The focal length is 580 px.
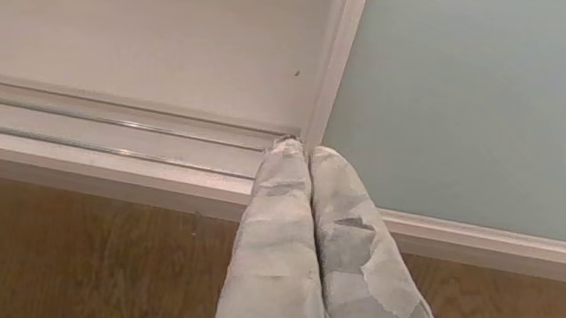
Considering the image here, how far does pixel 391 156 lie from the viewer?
0.59 meters

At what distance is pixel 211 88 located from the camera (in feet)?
2.49

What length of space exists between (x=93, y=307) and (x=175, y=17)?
0.41 m

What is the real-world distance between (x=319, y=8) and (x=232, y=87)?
0.18 m

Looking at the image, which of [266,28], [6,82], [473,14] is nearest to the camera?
[473,14]

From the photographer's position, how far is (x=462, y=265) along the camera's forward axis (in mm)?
771

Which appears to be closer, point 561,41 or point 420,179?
point 561,41

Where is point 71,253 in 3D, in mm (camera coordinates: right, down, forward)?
(-270, 120, 717)

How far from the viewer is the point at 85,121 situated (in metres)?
0.73

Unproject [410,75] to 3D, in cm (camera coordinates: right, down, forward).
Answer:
(10.5, -6.8, 48.2)

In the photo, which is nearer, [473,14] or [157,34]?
[473,14]

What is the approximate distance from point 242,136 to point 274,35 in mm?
163

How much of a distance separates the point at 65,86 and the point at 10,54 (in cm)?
9.2

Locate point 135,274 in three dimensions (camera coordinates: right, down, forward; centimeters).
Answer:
(-18.6, 14.6, 71.4)

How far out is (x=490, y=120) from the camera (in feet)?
1.70

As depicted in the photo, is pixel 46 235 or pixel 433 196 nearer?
pixel 433 196

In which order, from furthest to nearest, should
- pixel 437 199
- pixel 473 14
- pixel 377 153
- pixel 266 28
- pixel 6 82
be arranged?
pixel 266 28, pixel 6 82, pixel 437 199, pixel 377 153, pixel 473 14

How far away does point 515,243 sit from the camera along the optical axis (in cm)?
70.7

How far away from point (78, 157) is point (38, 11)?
23.1 centimetres

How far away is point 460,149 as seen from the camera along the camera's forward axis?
56.6 centimetres

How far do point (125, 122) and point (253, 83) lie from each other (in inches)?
6.87

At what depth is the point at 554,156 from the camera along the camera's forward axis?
554mm

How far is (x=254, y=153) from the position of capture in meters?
0.73
